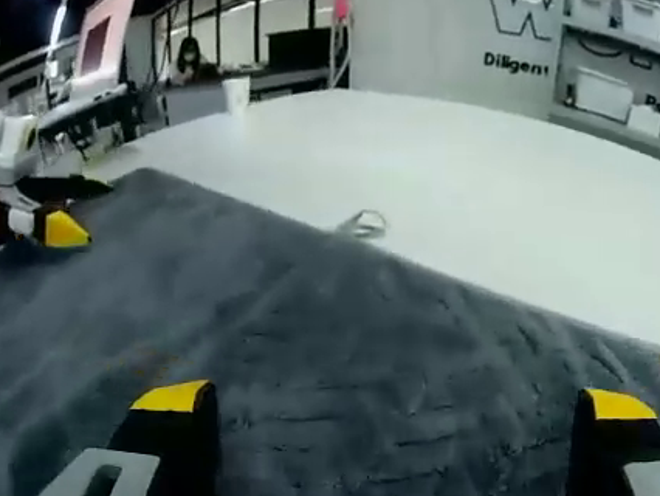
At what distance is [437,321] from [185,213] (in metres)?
0.23

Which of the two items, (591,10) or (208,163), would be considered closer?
(208,163)

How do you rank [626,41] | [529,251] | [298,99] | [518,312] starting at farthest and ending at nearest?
[626,41] > [298,99] > [529,251] > [518,312]

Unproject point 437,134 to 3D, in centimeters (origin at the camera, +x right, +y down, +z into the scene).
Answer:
(17.1, -18.6, 49.0)

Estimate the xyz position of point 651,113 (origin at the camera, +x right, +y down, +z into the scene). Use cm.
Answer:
(183.8, -80.6, 109.2)

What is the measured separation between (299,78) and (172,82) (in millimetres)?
1427

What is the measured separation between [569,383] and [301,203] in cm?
24.5

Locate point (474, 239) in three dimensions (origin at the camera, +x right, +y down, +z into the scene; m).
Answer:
(0.107, -0.006, 0.227)

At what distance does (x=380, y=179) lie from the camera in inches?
13.02

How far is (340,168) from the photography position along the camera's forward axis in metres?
0.36

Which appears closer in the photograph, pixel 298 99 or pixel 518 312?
pixel 518 312

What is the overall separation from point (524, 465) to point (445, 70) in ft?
8.96

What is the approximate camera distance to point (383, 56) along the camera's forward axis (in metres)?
2.42

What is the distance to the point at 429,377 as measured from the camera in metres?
0.13

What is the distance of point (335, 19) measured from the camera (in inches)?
86.71

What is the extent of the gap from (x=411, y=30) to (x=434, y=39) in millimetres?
213

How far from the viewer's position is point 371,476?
0.10 m

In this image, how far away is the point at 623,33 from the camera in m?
0.91

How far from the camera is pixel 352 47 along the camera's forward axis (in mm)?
2396

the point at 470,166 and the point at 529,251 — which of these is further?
the point at 470,166

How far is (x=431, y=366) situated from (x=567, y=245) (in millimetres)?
172

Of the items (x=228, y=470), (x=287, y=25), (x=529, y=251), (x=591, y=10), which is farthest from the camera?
(x=287, y=25)

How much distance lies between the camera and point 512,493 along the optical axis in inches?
3.20
